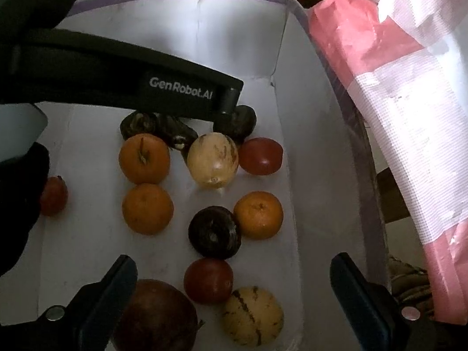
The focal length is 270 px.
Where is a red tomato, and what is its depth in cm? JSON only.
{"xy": [207, 278], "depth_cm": 18.2}
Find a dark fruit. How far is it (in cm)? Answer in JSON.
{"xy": [156, 329], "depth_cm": 14.1}
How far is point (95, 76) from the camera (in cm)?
6.7
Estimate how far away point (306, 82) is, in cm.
20.2
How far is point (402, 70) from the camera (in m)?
0.07
